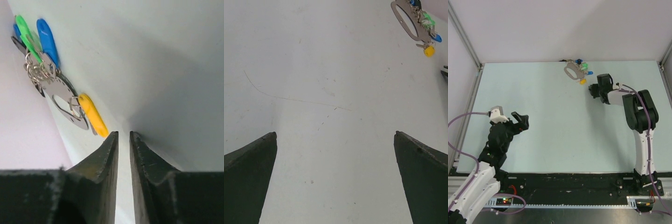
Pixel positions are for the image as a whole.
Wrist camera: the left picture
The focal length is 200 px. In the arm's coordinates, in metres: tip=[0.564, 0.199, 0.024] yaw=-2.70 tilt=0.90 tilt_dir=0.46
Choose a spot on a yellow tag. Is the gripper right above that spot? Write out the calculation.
Yellow tag: at (94, 115)
Spot straight below the gripper: (130, 132)
Gap right in the picture ~ -0.043 m
Gap up in the picture ~ -0.019 m, after correcting for the viewing angle (in raw pixels, the point is above the landing spot)
Picture right, in the arm's axes = (cos(yaw), sin(yaw)) = (cos(-2.70), sin(-2.70)) = (-0.904, -0.427)
Picture up, in the arm's axes = (-sin(yaw), cos(yaw)) = (0.427, -0.904)
Move = gap right * picture right + gap up * picture up = -0.043 * (-0.904, -0.427) + (-0.019) * (0.427, -0.904) = (0.031, 0.036) m
Goal = tip + move = (0.564, 0.199) + (0.031, 0.036) = (0.595, 0.235) m
Length of the move = sqrt(0.031**2 + 0.036**2) = 0.048 m
Lined up (within 0.02 m)? 0.048 >= 0.02, so no
